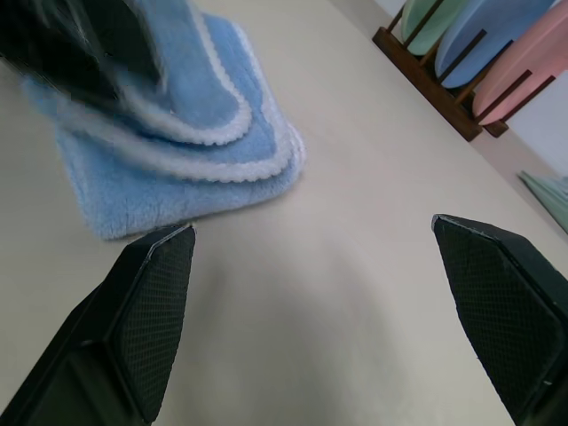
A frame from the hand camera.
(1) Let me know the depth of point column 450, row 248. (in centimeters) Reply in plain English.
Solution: It's 9.3 centimetres away.
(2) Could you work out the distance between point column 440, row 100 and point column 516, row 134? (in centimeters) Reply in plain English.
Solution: Somewhere around 18.3 centimetres.
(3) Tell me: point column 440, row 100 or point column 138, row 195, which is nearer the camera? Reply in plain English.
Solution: Should be point column 138, row 195.
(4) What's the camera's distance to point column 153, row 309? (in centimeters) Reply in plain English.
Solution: 7.1 centimetres.
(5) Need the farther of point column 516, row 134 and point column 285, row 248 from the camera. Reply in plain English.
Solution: Point column 516, row 134 is further.
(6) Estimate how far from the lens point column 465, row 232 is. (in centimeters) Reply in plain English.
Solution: Point column 465, row 232 sits about 8.5 centimetres away.
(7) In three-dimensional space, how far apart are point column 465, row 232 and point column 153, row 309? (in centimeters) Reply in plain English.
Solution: Looks like 7.4 centimetres.
